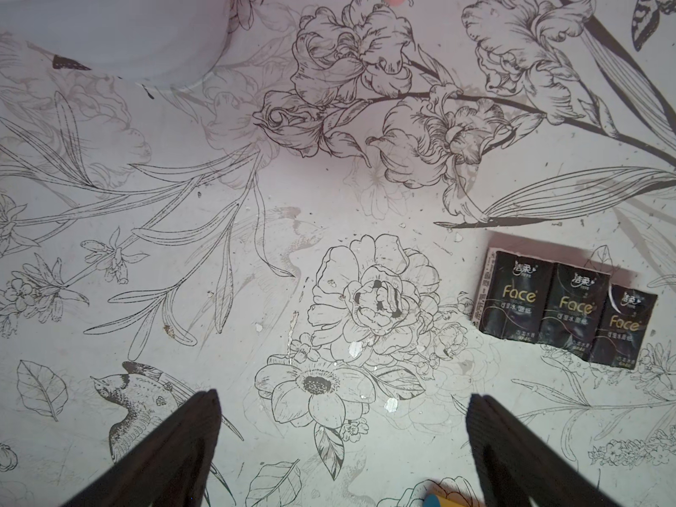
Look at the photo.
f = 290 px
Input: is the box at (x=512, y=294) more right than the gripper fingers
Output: Yes.
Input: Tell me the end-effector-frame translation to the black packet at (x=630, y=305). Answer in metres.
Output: Measured from the fingertips in gripper coordinates, the black packet at (x=630, y=305) lies 0.225 m right, 0.051 m down and 0.120 m forward.
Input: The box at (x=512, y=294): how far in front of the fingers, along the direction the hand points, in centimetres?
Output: To be level with the box at (x=512, y=294), the gripper must still advance 11.4 cm.
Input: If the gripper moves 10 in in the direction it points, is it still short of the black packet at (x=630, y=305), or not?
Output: No.
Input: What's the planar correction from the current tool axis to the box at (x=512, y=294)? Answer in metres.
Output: The alignment correction needed for the box at (x=512, y=294) in the gripper frame is 0.124 m right and 0.038 m down.
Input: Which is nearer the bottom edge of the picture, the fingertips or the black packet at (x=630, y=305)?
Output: The fingertips are closer to the bottom edge than the black packet at (x=630, y=305).
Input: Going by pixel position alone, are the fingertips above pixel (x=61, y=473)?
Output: Yes.
